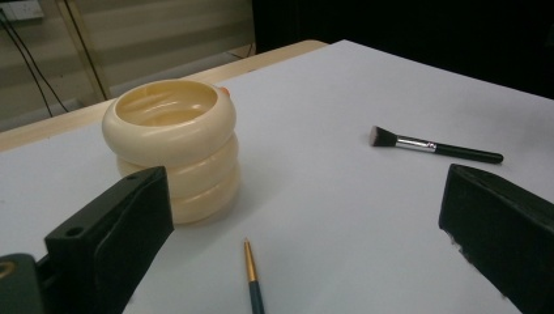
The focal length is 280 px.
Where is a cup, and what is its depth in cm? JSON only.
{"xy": [171, 148], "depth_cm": 19.8}
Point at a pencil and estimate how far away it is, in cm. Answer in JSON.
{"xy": [251, 278], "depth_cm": 20.8}
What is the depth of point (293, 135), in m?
0.360
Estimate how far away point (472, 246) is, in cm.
7.9
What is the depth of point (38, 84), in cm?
115.6
